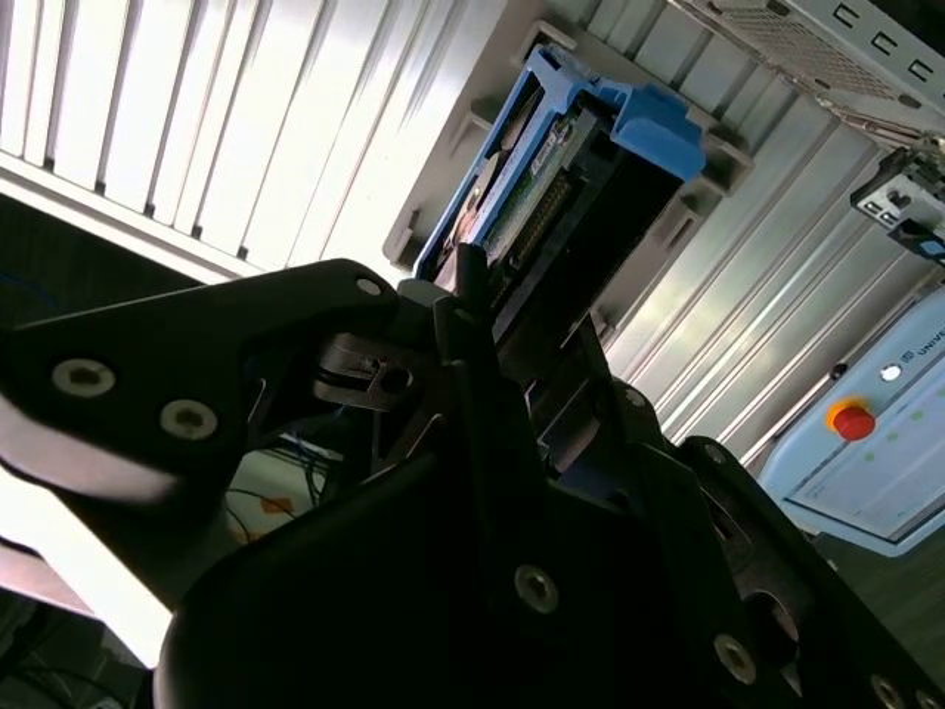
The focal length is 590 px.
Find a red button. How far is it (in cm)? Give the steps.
Location: (854, 421)
Edge pixels: (841, 410), (868, 437)
Size in the image = √((868 − 841)² + (437 − 410)²) = 38 px
Real size ≈ 3.1 cm
Depth = focal length × real size / size in the image = 590 × 3.1 / 38 = 48.1 cm
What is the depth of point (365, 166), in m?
0.451
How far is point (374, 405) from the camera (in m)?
0.111
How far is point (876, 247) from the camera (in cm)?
47.2
